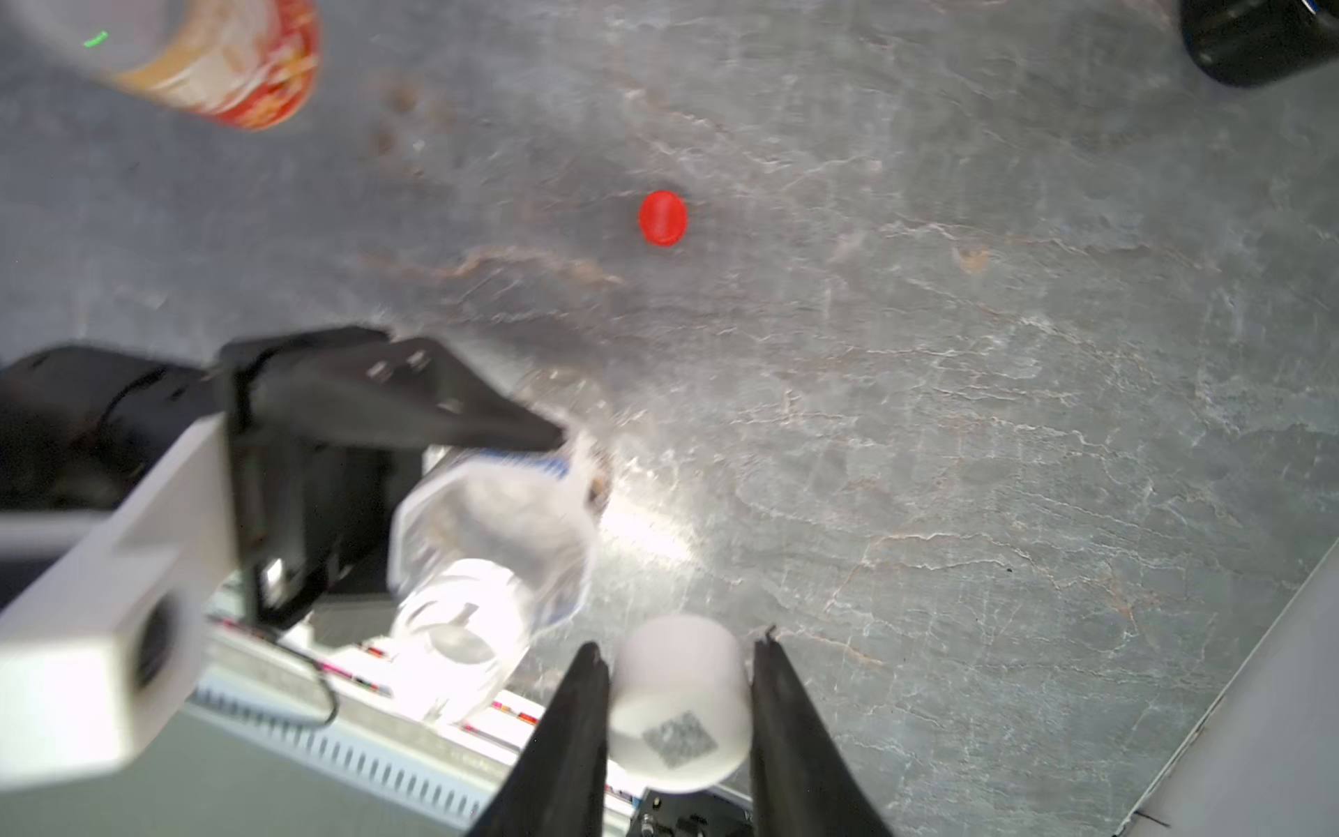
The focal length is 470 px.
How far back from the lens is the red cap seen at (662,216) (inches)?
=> Roughly 11.2 inches from the viewpoint.
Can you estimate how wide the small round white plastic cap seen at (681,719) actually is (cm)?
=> Looks like 2.5 centimetres.
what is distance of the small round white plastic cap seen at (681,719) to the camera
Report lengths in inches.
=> Roughly 3.3 inches from the viewpoint.
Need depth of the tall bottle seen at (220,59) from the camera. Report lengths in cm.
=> About 15.1 centimetres from the camera.
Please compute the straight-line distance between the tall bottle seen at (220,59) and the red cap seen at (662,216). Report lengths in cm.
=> Around 19.3 centimetres, point to point.
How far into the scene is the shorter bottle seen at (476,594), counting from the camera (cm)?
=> Roughly 11.7 centimetres from the viewpoint.
